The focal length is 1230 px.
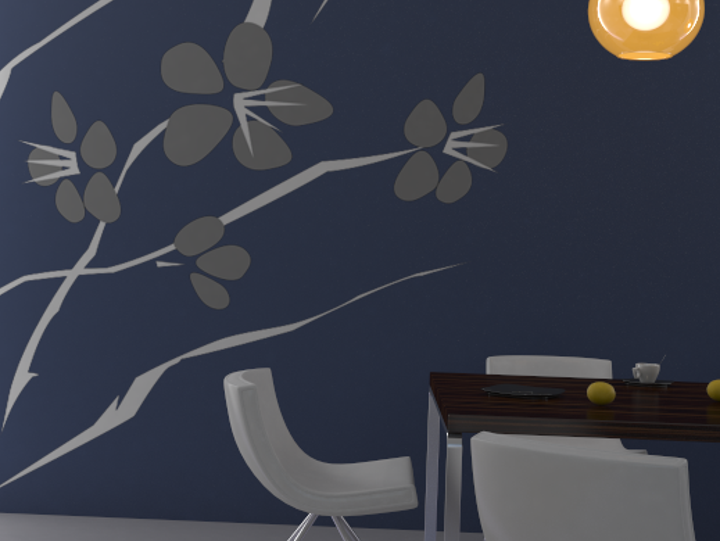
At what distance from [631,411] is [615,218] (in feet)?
6.50

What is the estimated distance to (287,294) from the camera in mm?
5416

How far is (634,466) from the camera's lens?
2604 mm

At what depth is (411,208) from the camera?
213 inches

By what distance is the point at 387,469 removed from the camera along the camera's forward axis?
4111 mm

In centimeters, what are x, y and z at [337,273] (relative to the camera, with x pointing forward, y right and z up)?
(541, -10, -1)

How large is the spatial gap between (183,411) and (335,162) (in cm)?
127

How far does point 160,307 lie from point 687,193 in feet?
7.76

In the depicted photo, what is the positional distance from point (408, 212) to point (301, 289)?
22.7 inches

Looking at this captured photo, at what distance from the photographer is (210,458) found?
5.43 metres

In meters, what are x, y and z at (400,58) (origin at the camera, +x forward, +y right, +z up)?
(5.39, 0.18, 0.93)

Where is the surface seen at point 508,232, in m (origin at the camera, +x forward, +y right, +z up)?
(5.40, 0.65, 0.17)

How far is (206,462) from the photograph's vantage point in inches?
214

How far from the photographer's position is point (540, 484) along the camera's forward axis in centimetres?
271

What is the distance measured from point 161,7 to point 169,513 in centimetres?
223

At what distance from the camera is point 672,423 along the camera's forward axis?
3.32 meters

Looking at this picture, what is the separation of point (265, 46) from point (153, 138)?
0.64 m

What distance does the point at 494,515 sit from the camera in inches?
112
